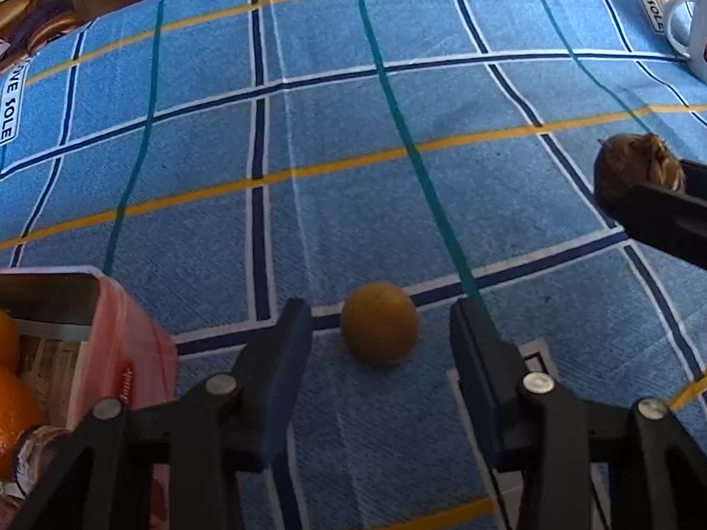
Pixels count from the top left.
Input: What's the grasp width for the small yellow-orange fruit? (in centimeters)
Output: 2.5
Input: So how far away from us is the pink tin in this picture? (in centimeters)
Output: 10.0
Input: Estimate how far from the lens the small yellow-orange fruit is. (in centimeters)
Output: 11.7
